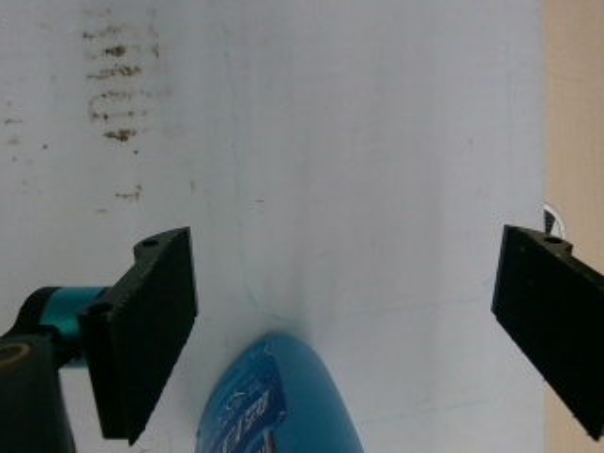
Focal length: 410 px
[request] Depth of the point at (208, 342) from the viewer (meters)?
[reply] The point at (208, 342) sits about 0.24 m away.
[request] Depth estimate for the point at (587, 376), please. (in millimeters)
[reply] The camera is 73 mm from the point at (587, 376).
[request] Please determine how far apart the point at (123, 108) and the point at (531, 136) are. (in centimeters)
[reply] 26 cm or so.
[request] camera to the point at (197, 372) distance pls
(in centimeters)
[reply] I'd estimate 24 cm.
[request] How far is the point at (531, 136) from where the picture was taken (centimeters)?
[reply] Close to 27 cm.
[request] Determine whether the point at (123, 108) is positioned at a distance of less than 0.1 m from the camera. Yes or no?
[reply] No.
